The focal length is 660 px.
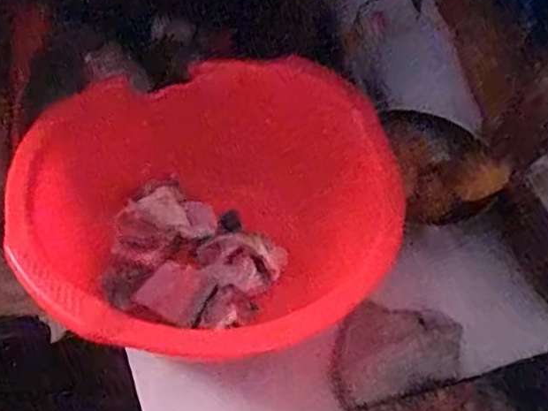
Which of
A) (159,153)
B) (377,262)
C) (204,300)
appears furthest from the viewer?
(159,153)

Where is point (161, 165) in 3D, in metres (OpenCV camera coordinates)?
(-0.106, -0.037, 0.606)

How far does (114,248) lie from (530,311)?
0.355m

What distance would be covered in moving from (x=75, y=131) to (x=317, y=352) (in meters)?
0.273

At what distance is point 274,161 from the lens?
631 millimetres

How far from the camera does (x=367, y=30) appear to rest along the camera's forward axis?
0.701m

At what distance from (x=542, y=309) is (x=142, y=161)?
36.8cm

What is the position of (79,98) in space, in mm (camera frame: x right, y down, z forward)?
(-164, -90, 543)

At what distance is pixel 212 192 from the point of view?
2.038ft

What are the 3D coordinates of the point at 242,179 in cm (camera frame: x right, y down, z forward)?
(-3.1, -2.4, 62.5)

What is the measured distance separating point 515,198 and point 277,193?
0.672ft

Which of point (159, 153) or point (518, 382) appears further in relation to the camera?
point (159, 153)

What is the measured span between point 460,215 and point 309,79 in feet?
0.583

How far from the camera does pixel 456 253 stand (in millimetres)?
583

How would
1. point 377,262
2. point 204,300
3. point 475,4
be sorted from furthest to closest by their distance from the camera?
point 475,4
point 204,300
point 377,262

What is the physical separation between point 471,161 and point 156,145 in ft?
0.915

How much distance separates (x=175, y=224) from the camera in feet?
1.919

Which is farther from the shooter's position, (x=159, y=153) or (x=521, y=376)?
(x=159, y=153)

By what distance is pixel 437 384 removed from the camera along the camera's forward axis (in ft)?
1.663

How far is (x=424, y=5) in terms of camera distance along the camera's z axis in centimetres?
69.4

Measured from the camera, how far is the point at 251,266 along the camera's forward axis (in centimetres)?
56.6

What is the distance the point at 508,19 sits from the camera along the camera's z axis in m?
0.710
